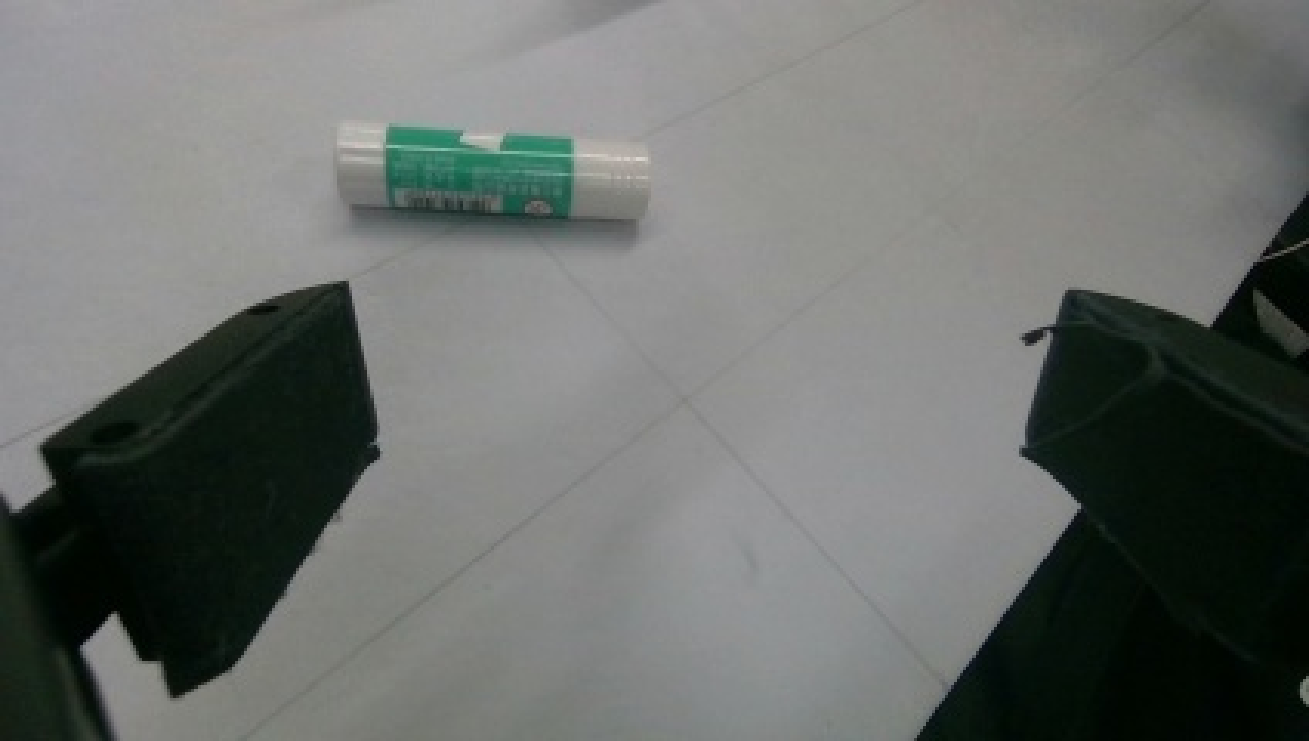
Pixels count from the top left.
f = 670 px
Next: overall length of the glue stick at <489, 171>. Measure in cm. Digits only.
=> 9.5
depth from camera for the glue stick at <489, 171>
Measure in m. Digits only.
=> 0.204
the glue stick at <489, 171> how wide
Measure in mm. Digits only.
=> 25
